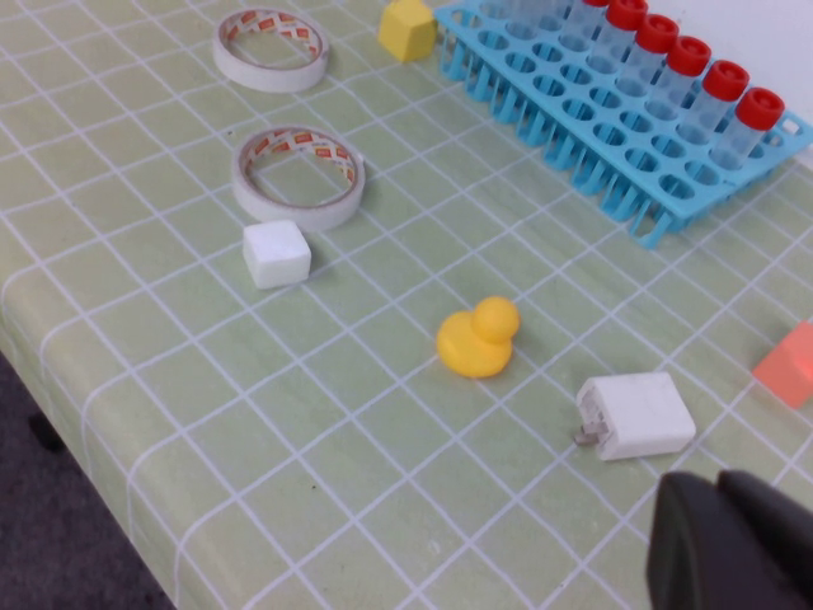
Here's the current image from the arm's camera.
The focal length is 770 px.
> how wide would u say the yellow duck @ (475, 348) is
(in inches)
Just about 2.1 in.
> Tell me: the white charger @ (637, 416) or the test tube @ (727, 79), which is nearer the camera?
The white charger, I think.
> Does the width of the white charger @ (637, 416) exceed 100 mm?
no
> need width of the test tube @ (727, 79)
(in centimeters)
Best guess: 2.5 cm.
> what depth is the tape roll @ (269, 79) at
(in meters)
Close to 0.602 m.
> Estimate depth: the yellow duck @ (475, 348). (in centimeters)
Maybe 46.1 cm.
